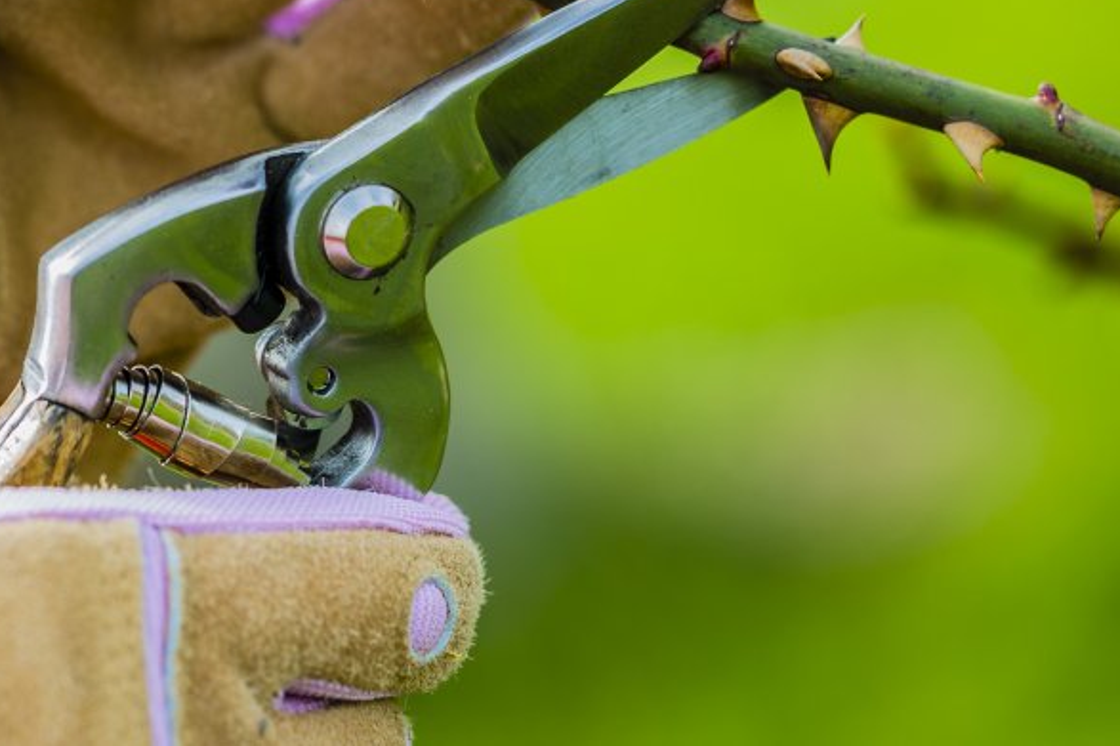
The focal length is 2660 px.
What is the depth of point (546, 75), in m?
0.324
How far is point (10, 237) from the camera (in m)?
0.382
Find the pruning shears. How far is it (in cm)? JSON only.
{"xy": [353, 248], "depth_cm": 31.3}
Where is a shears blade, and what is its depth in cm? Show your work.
Location: (609, 145)
Edge pixels: (434, 252), (777, 86)
Apparent size = sqrt((777 - 434)^2 + (252 - 86)^2) = 381 px
Actual size: about 4.8 cm
Distance from the camera = focal length * actual size / apparent size = 2660 * 4.8 / 381 = 33.5 cm
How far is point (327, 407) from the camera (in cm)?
31.5
